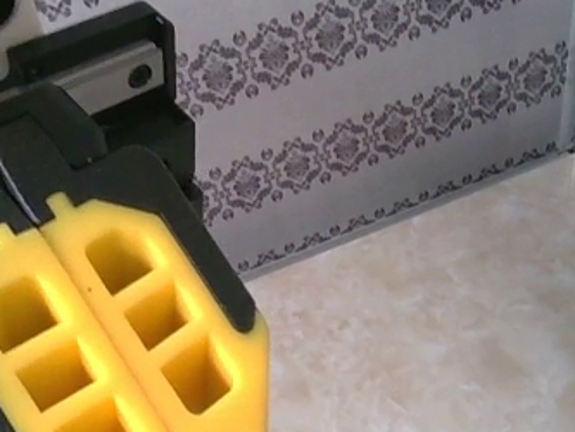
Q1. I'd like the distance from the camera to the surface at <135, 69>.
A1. The camera is 15 cm from the surface at <135, 69>.

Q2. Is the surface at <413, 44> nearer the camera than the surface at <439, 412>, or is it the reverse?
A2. The surface at <439, 412>, it seems.

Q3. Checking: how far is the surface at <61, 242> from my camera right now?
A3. 11 cm from the camera.

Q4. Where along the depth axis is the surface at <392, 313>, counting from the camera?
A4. Around 66 cm.

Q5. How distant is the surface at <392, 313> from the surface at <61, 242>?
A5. About 58 cm apart.

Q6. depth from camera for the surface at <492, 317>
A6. Its depth is about 64 cm.

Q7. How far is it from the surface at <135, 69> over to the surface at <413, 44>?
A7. Estimated: 63 cm.

